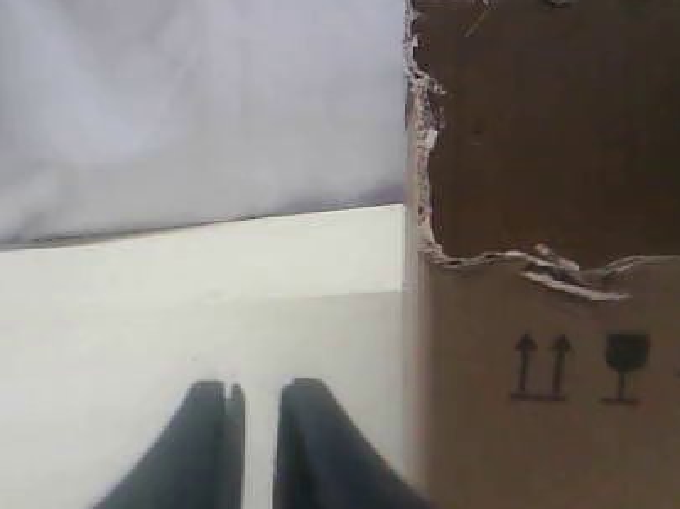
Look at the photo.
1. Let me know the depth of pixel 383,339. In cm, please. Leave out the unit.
51.7
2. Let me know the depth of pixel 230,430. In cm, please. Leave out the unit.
9.8
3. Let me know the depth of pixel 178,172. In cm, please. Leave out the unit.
66.7
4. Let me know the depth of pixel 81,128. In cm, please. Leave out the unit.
63.6
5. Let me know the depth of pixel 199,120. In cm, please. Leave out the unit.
64.9
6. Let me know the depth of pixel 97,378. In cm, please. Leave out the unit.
50.2
